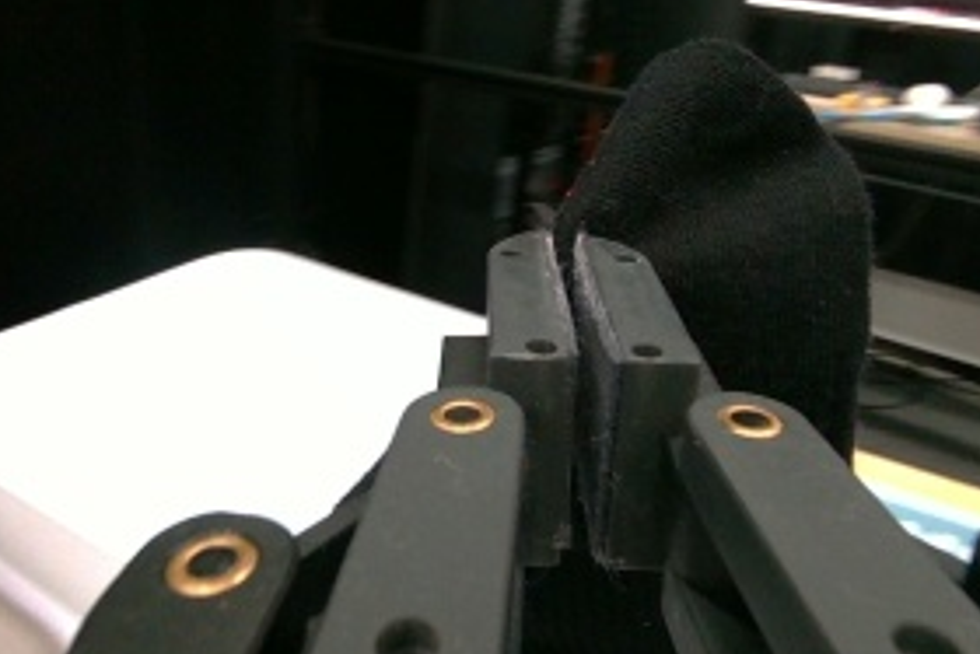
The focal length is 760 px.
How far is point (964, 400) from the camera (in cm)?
184.2
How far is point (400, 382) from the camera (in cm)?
46.5
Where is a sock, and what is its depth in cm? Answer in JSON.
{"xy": [719, 183], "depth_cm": 14.2}
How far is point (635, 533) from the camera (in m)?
0.080
